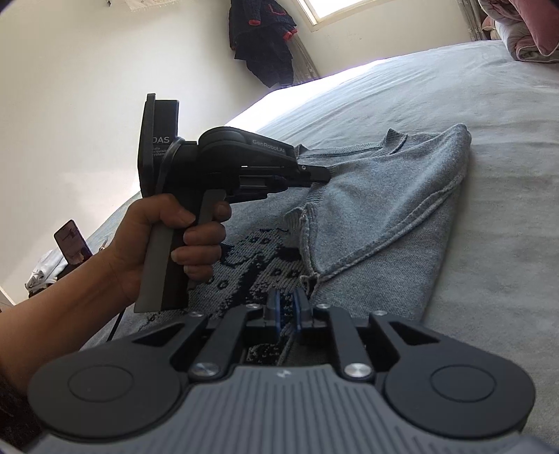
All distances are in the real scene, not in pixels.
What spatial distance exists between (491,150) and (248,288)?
257 millimetres

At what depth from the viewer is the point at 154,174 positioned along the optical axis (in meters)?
0.18

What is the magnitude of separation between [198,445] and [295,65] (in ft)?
8.97

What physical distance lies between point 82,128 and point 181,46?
43.55 inches

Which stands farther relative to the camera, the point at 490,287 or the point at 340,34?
the point at 340,34

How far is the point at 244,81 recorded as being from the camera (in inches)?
84.86

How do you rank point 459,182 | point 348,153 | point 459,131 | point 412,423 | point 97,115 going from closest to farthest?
point 412,423 → point 459,182 → point 459,131 → point 348,153 → point 97,115

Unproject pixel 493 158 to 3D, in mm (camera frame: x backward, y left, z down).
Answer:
(-170, -190, -66)

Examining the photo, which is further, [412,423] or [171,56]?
[171,56]

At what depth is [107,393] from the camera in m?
0.04

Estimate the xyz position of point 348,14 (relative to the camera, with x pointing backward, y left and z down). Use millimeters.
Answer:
(-1644, -589, -1934)

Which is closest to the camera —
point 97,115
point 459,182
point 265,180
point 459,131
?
point 459,182

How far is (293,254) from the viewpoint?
8.23 inches

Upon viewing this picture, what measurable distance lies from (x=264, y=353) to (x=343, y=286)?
62 millimetres

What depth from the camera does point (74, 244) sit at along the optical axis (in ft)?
1.63

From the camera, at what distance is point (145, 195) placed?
190 millimetres

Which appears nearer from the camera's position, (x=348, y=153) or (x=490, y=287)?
(x=490, y=287)

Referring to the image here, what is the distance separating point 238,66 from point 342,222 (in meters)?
2.51

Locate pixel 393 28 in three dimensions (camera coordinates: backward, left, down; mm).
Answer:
(-1520, -931, -1700)

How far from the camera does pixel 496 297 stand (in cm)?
9.6

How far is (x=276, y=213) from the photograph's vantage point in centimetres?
27.9

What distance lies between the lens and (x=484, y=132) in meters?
0.20

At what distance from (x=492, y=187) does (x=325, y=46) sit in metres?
2.57
